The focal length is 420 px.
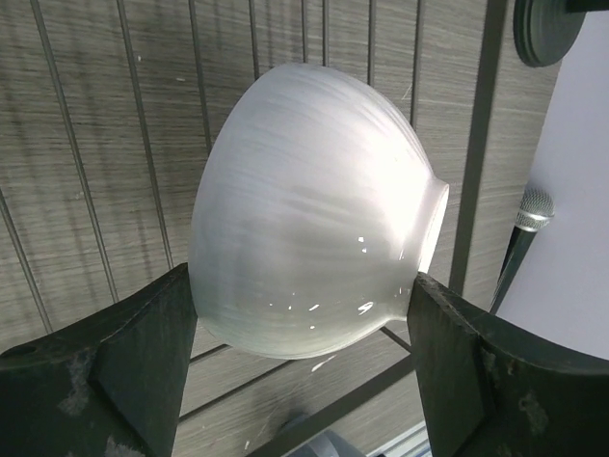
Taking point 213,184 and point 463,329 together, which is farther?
point 213,184

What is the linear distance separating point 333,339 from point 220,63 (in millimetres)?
162

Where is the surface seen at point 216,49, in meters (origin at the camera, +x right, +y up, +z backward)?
(-0.046, 0.094, -0.220)

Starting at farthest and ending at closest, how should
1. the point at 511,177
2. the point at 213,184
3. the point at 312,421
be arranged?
1. the point at 511,177
2. the point at 312,421
3. the point at 213,184

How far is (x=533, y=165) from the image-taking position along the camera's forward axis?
0.51m

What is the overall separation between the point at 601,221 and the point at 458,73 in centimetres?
26.9

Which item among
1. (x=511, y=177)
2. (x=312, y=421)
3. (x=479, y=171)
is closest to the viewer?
(x=312, y=421)

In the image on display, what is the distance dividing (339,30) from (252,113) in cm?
16.9

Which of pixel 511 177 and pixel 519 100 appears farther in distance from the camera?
pixel 511 177

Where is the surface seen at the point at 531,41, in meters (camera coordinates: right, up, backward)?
(0.205, 0.168, -0.371)

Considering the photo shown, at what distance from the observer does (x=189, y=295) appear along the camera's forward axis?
132 mm

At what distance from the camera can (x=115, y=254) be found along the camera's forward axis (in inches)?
8.81

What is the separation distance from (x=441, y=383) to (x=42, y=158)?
0.623ft

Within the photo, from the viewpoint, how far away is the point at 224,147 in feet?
0.40

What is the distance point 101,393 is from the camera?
0.255 feet

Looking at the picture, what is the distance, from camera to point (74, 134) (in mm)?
195

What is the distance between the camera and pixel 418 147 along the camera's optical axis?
14.3cm

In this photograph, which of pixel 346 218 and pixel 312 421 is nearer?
pixel 346 218

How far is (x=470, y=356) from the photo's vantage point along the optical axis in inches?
3.45

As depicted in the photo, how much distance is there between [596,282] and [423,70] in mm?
348

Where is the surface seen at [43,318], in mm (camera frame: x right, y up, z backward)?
(-133, -46, -212)

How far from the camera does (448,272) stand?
0.44m

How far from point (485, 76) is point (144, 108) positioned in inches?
11.77
